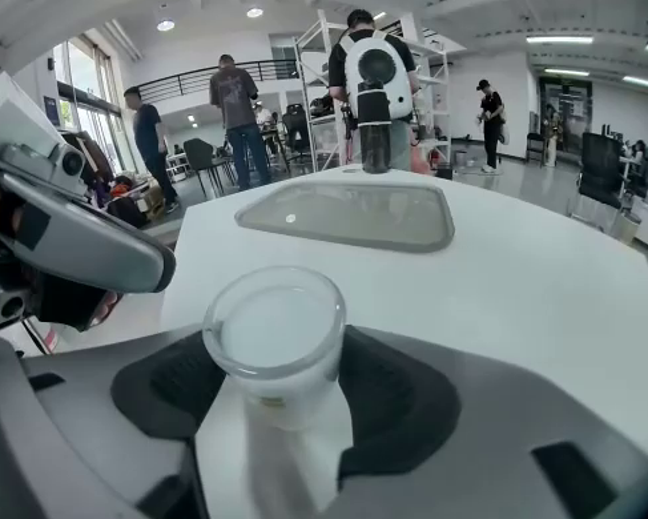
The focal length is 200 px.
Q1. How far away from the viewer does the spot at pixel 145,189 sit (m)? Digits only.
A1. 1.890

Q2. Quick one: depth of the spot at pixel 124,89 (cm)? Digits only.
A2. 272.8

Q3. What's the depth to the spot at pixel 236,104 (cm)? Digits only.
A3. 161.4

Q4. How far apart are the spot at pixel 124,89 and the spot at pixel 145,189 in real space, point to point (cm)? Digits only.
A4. 519.6

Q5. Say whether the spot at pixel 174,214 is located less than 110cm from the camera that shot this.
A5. No

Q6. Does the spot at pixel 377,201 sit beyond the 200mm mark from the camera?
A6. Yes

